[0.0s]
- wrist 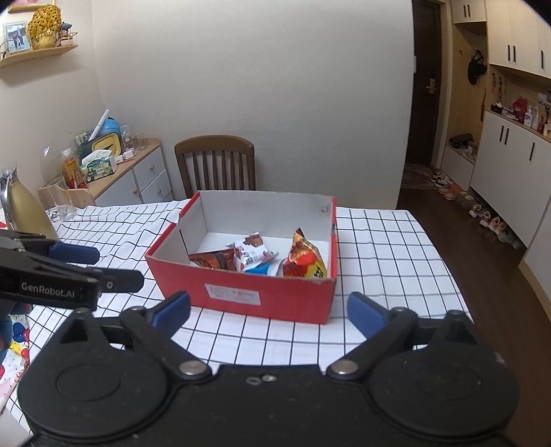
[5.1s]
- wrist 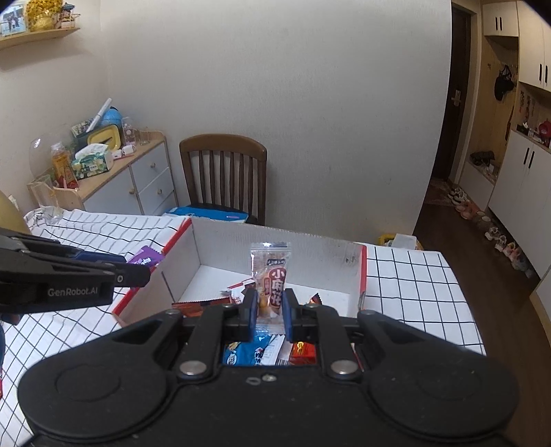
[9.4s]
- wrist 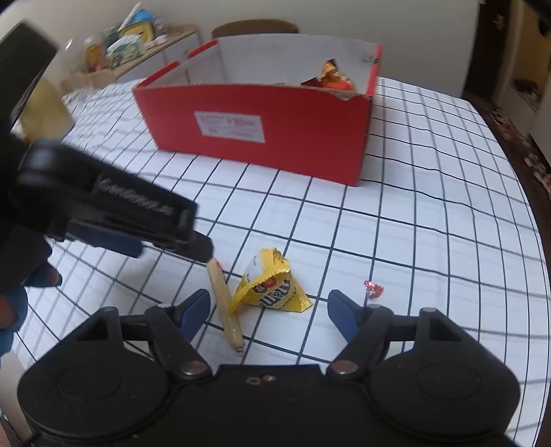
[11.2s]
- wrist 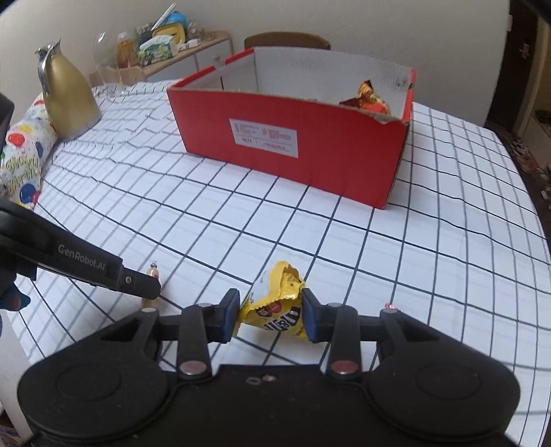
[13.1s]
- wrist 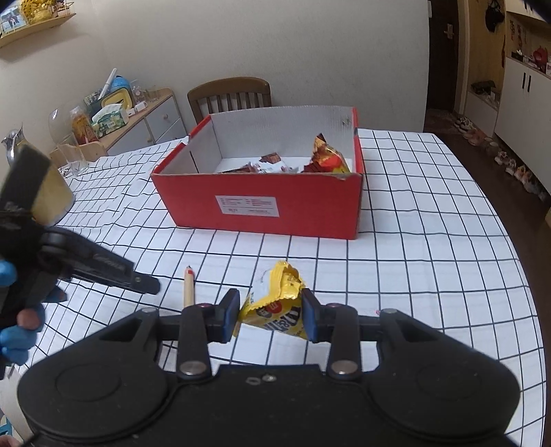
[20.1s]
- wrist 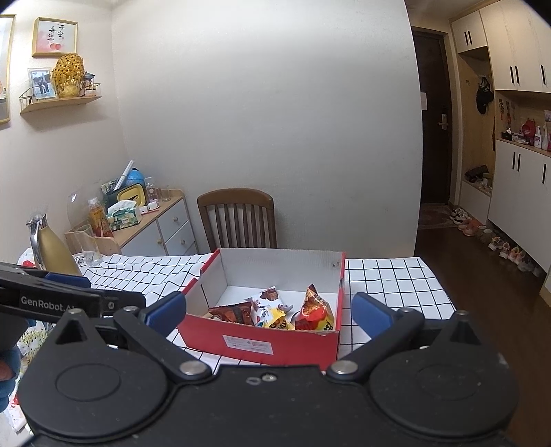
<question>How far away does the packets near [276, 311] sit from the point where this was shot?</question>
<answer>approx. 38.1 cm</answer>
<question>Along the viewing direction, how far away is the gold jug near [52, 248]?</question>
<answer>approx. 50.2 cm</answer>
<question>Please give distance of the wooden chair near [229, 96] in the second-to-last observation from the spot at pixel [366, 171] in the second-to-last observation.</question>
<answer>approx. 93.8 cm</answer>
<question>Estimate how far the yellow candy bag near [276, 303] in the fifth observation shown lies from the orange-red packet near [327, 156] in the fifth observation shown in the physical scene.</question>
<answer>approx. 25.5 cm</answer>
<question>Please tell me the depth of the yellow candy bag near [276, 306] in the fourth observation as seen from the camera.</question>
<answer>approx. 12.1 cm</answer>
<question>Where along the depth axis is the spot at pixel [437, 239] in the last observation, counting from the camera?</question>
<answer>approx. 201.1 cm</answer>
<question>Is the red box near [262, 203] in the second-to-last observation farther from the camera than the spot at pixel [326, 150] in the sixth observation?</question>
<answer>no</answer>
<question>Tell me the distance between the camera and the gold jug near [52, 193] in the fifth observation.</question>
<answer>approx. 47.2 cm</answer>
